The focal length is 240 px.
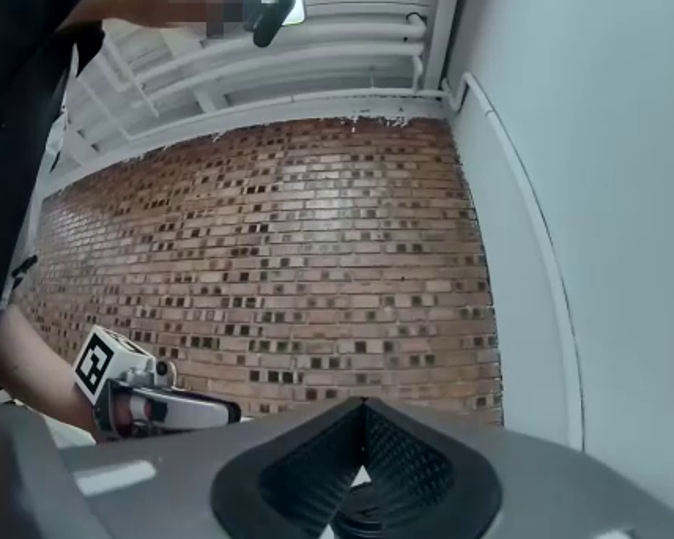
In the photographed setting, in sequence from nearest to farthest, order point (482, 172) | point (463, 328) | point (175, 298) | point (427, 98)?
point (463, 328)
point (482, 172)
point (175, 298)
point (427, 98)

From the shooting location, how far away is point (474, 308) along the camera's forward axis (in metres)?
0.877

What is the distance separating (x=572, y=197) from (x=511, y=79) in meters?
0.537

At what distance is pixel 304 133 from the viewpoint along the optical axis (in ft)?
4.437

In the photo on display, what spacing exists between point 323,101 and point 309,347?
1.438 metres

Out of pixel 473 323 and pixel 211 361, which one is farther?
pixel 211 361

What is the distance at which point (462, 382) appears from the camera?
78.4 centimetres

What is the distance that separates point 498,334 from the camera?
2.685 feet

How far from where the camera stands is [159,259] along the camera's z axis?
1161mm

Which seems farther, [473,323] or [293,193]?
[293,193]

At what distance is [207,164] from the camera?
136.7cm

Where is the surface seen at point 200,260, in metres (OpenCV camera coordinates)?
(-0.674, -0.047, 1.117)

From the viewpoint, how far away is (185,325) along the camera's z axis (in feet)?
3.310

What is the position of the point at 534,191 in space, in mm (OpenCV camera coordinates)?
(612, -257, 586)

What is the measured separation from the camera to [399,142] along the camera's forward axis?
1.244 metres

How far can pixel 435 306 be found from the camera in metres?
0.902

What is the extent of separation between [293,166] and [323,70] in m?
0.914

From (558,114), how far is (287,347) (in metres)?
1.196

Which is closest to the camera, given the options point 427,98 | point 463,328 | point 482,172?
point 463,328

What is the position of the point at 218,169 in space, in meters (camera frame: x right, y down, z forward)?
(-0.722, -0.601, 1.335)

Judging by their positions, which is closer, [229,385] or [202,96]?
[229,385]

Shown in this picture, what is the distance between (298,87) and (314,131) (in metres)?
0.637

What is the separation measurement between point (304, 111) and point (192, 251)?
3.567ft
